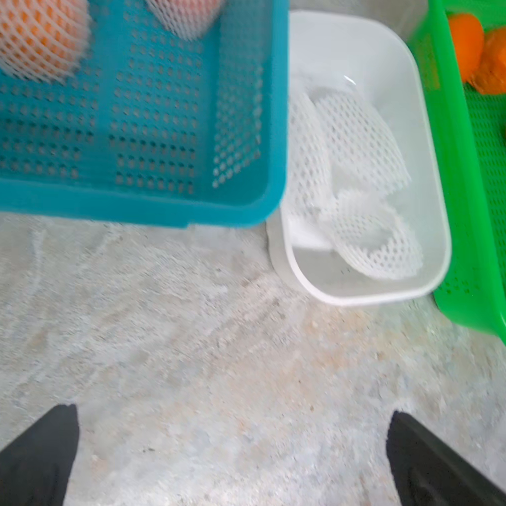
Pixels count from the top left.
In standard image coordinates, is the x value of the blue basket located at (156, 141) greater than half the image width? no
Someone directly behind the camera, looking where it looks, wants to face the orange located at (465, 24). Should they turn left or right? right
